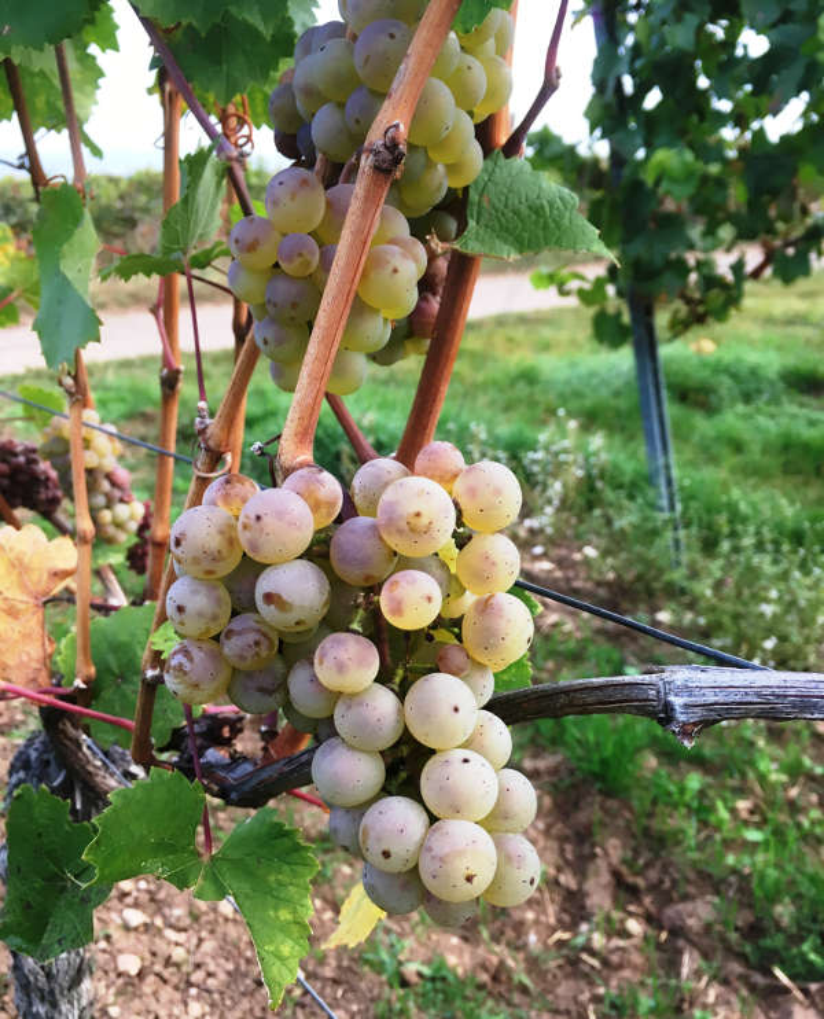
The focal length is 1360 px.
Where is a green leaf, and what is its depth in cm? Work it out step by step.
Location: (267, 891)
Opposite edges: (250, 817), (279, 1003)
Size in the image = √((279 - 250)² + (1003 - 817)²) = 188 px
Physical size ≈ 4.6 cm
Distance = focal length × physical size / size in the image = 1360 × 4.6 / 188 = 33.3 cm
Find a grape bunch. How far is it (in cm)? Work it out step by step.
Location: (375, 661)
Opposite edges: (289, 479), (495, 904)
Size in the image = √((495 - 289)² + (904 - 479)²) = 472 px
Physical size ≈ 9.8 cm
Distance = focal length × physical size / size in the image = 1360 × 9.8 / 472 = 28.2 cm
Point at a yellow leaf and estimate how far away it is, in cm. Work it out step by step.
Location: (355, 920)
Opposite edges: (338, 946), (368, 897)
Size in the image = √((368 - 338)² + (946 - 897)²) = 57 px
Physical size ≈ 1.5 cm
Distance = focal length × physical size / size in the image = 1360 × 1.5 / 57 = 35.8 cm
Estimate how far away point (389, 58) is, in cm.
28.7
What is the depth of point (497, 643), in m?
0.288
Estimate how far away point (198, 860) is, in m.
0.342
